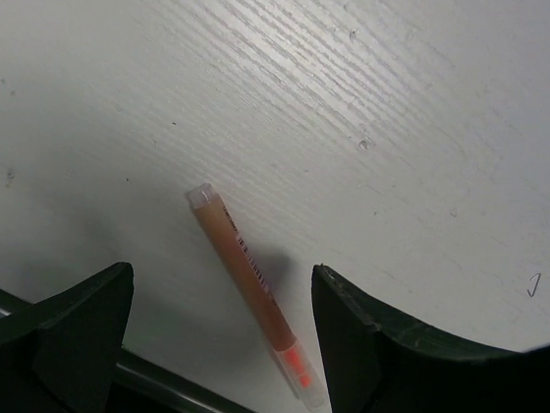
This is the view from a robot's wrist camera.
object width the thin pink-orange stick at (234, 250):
1.2 centimetres
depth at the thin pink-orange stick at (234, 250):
15.7 centimetres
